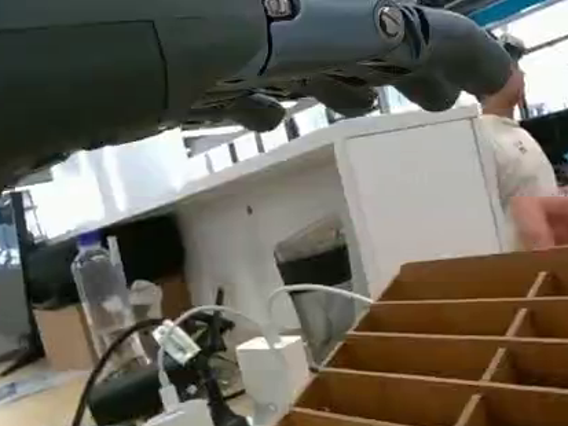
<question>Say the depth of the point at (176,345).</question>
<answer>43.1 centimeters</answer>
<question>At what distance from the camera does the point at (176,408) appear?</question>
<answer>39.3 centimeters</answer>
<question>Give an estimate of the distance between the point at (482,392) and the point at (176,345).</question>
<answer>26.7 centimeters</answer>
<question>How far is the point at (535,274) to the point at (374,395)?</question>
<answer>9.4 centimeters</answer>
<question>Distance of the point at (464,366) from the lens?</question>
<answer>24.2 centimeters</answer>
